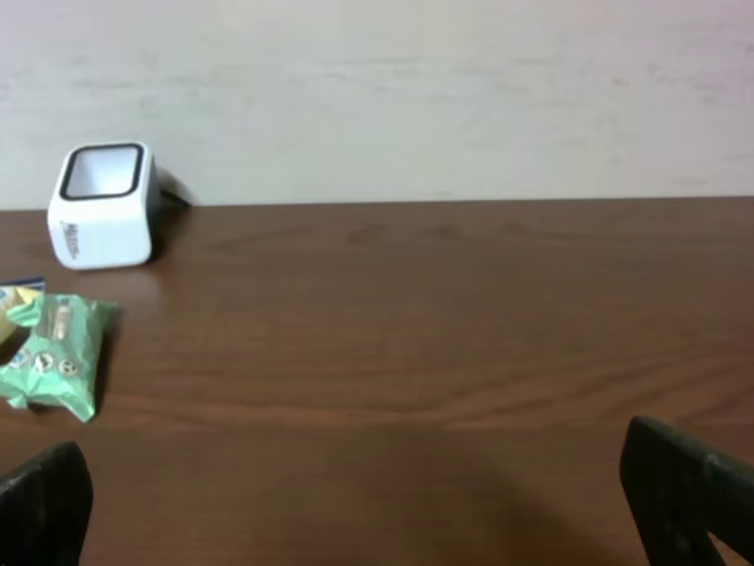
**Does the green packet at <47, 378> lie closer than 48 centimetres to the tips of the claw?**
Yes

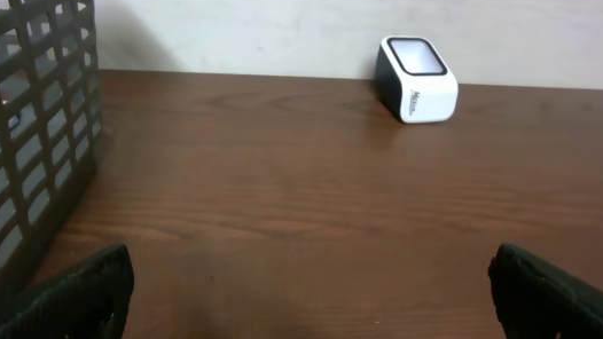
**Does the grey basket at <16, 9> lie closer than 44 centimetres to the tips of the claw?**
Yes

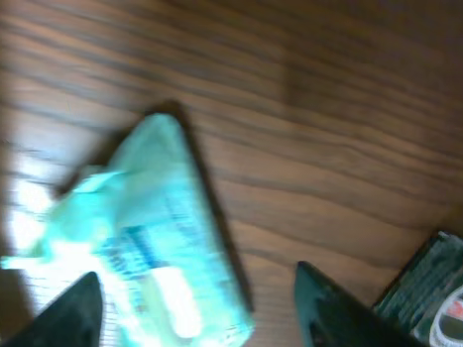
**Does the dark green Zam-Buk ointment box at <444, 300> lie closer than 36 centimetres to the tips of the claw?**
Yes

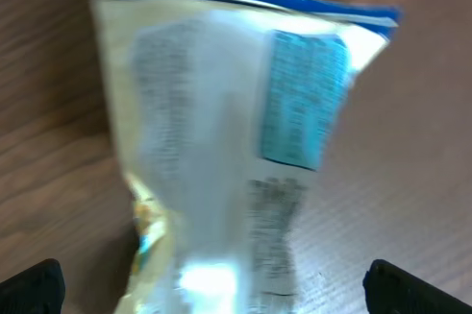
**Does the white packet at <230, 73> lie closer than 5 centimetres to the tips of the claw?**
No

